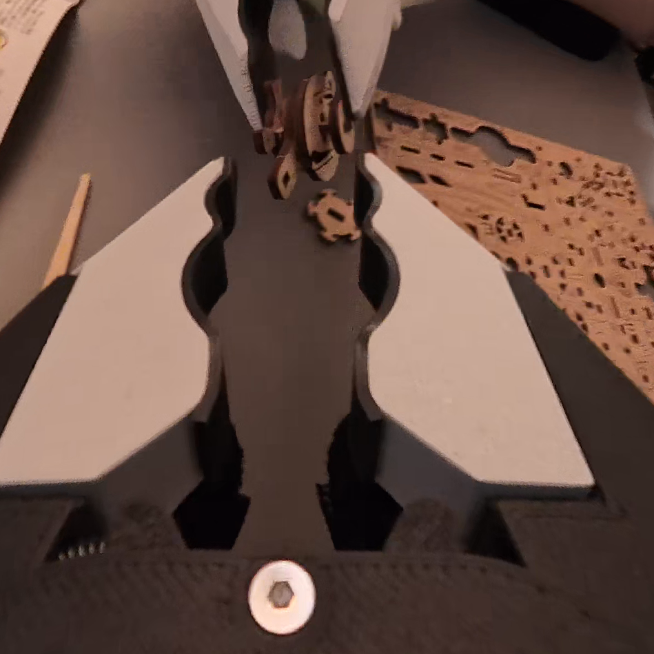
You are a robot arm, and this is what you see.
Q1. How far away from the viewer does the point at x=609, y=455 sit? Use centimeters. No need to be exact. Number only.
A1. 7

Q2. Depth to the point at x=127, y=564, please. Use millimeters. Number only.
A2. 58

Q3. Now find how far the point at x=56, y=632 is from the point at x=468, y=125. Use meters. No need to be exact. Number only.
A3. 0.27

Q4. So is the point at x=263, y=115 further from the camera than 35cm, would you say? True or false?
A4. false

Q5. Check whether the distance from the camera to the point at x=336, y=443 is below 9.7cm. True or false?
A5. false

